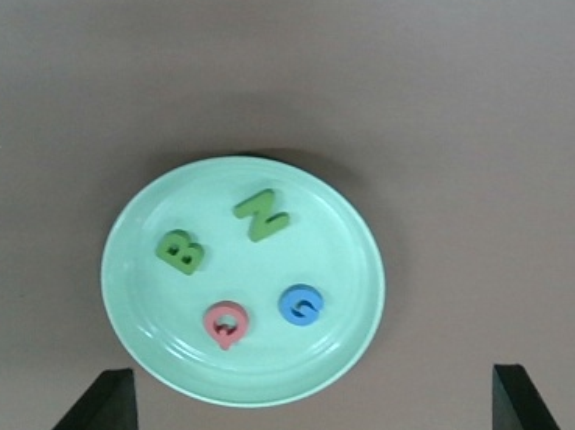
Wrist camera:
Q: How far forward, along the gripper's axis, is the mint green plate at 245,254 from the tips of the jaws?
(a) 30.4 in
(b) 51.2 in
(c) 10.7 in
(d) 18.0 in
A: c
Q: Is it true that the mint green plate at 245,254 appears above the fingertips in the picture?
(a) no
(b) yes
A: b
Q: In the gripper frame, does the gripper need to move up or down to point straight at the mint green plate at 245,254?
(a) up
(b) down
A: b
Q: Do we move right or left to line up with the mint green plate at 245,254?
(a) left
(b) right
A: a
